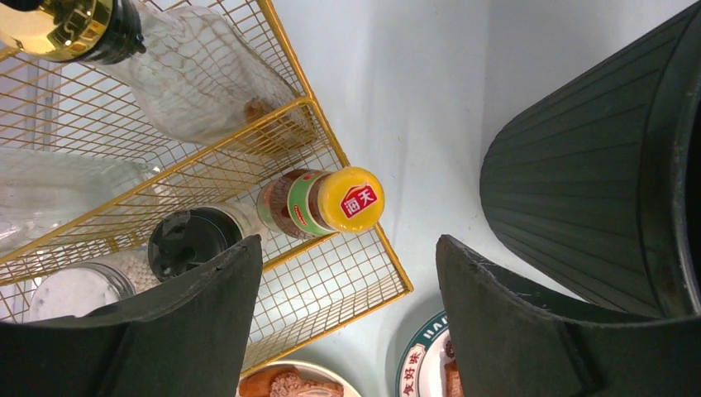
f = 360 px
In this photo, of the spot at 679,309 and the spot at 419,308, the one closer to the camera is the spot at 679,309.
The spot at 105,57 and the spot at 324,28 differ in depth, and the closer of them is the spot at 105,57.
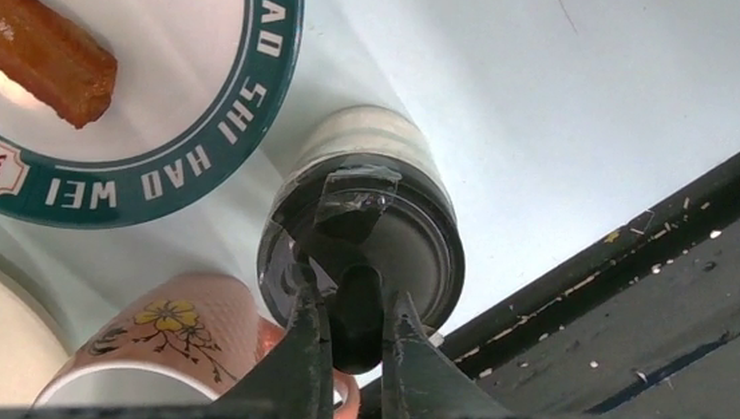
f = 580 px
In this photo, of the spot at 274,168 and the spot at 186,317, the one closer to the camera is the spot at 186,317.
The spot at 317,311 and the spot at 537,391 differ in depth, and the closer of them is the spot at 317,311.
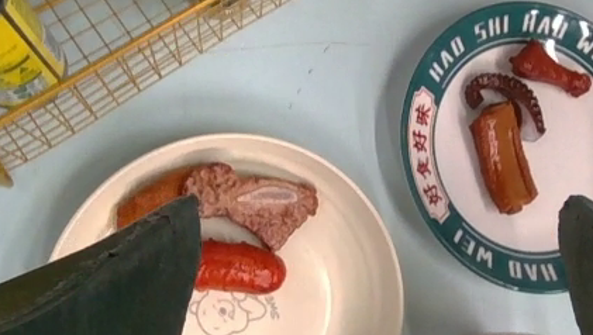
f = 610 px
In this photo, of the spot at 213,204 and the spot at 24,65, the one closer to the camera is the spot at 24,65.
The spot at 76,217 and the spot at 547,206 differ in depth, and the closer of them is the spot at 76,217.
